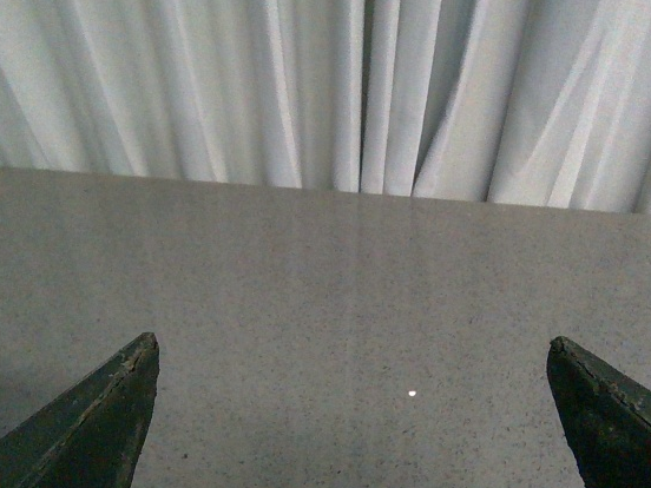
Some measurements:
pixel <155, 444> depth value = 0.35 m.
range to pixel <413, 322> = 0.46 m.
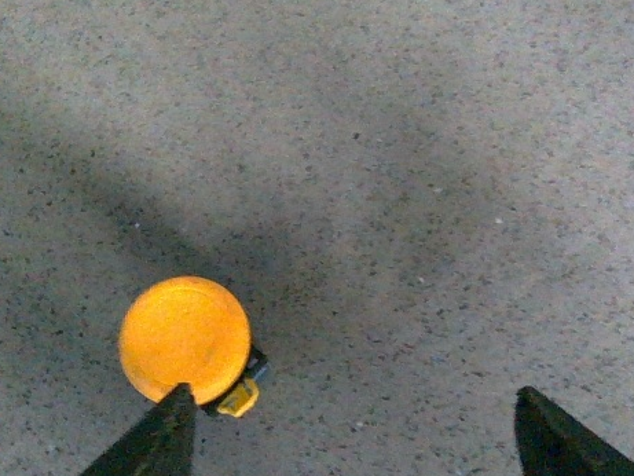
pixel <438, 3> depth value = 0.30 m.
range to pixel <596, 231> = 0.25 m.
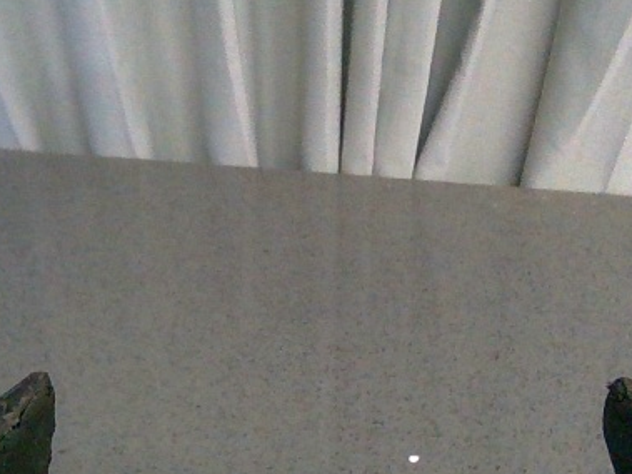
pixel <631, 115> depth value = 0.58 m.
range to pixel <392, 302> = 0.51 m.
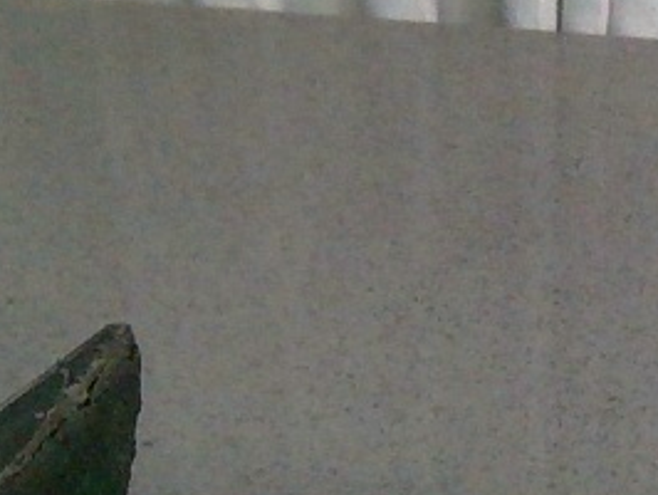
pixel <622, 199> depth value = 0.51 m.
range to pixel <117, 397> = 0.10 m.
